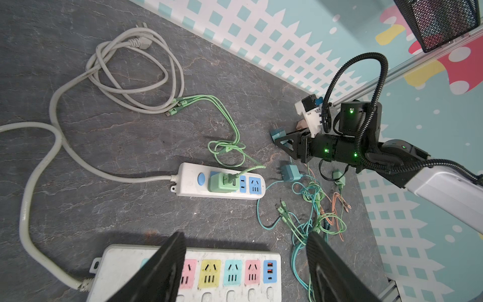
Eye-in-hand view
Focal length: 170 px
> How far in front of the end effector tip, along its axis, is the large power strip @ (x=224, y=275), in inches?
3.8 inches
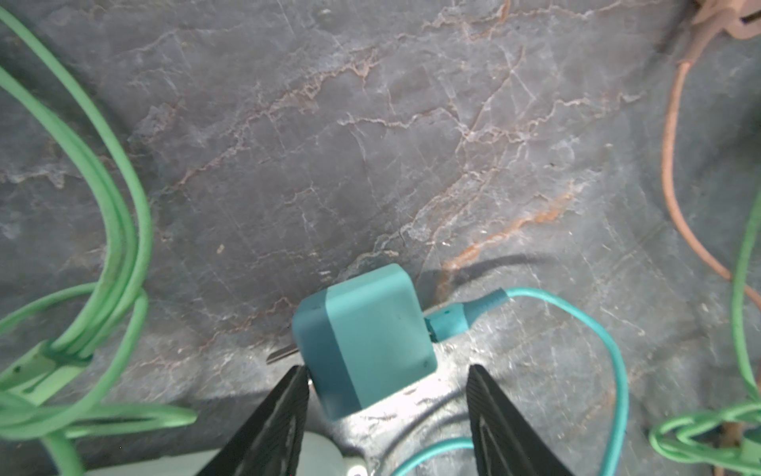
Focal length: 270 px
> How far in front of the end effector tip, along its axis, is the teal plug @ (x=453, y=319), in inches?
0.8 inches
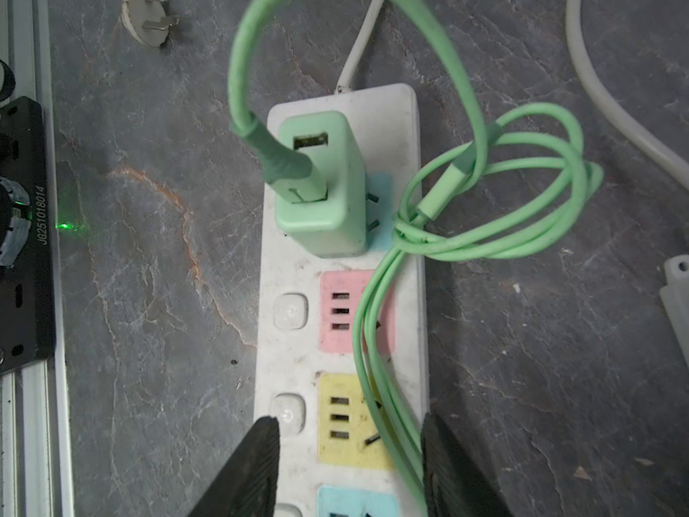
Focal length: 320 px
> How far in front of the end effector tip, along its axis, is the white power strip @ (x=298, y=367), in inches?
1.9 inches
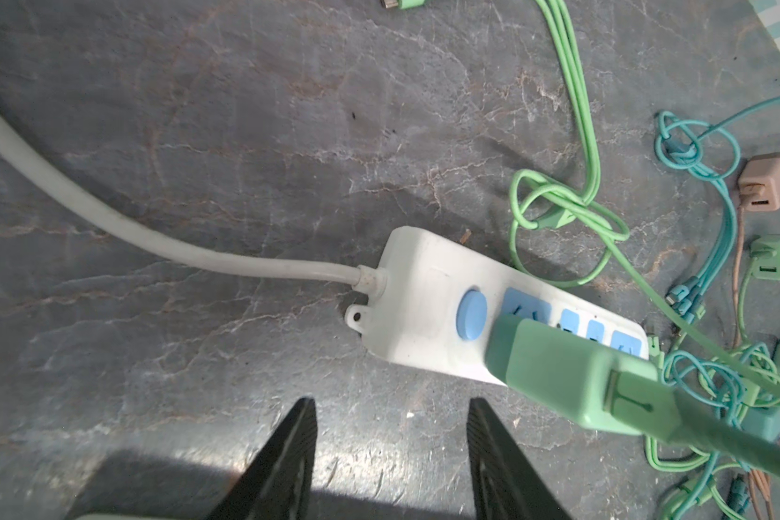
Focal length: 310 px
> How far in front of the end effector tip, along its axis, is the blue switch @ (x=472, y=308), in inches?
1.8 inches
